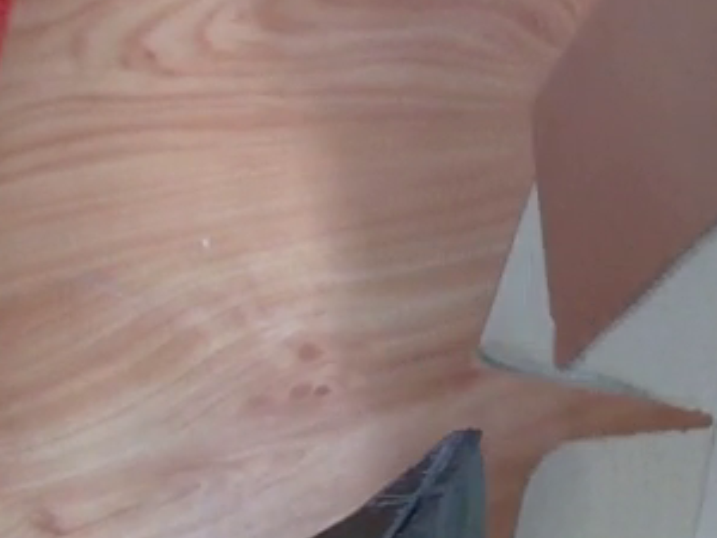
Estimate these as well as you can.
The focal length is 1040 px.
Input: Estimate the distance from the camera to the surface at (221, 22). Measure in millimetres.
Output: I'd estimate 312 millimeters.
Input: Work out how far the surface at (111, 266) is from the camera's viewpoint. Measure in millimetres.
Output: About 301 millimeters.
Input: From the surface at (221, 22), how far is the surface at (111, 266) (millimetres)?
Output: Roughly 74 millimeters in a straight line.
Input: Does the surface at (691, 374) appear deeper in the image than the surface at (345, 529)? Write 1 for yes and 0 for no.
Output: 1
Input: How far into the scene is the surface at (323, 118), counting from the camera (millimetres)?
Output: Maybe 307 millimeters.
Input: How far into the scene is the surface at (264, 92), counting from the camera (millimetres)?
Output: It's about 308 millimeters away.
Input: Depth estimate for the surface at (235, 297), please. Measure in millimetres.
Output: Close to 300 millimeters.
